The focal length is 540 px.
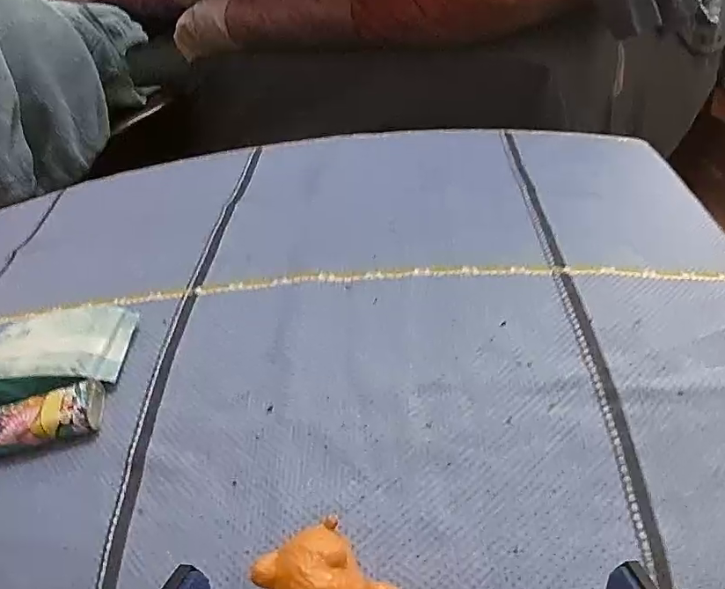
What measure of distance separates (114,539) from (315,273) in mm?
139

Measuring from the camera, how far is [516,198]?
0.277 meters

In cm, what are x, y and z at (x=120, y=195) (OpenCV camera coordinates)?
(-16.8, -7.6, 34.9)

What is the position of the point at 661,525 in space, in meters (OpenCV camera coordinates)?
(0.088, 0.064, 0.130)

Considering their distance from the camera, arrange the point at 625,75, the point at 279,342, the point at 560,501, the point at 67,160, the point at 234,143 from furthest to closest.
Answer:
the point at 234,143 > the point at 67,160 > the point at 625,75 > the point at 279,342 > the point at 560,501

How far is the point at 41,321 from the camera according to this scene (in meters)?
0.225

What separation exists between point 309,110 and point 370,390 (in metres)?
0.550

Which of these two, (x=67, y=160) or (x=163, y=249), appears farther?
(x=67, y=160)

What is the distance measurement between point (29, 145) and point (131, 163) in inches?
7.89

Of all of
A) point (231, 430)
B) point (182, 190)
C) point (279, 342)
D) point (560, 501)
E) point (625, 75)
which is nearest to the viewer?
point (560, 501)

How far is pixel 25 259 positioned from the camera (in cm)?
30.9

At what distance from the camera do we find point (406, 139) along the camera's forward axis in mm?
348

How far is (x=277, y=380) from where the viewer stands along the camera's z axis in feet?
0.631

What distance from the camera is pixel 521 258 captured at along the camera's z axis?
23.5cm

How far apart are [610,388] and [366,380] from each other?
86 millimetres

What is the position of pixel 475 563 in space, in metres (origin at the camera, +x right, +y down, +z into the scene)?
(0.030, 0.072, 0.130)

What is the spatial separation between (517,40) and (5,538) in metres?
0.553

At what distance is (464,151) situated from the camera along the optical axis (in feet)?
1.069

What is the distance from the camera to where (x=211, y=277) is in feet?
0.818

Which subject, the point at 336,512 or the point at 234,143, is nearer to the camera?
the point at 336,512

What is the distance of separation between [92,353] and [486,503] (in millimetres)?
165

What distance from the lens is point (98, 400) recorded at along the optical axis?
19.3 centimetres

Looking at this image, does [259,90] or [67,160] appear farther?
[259,90]
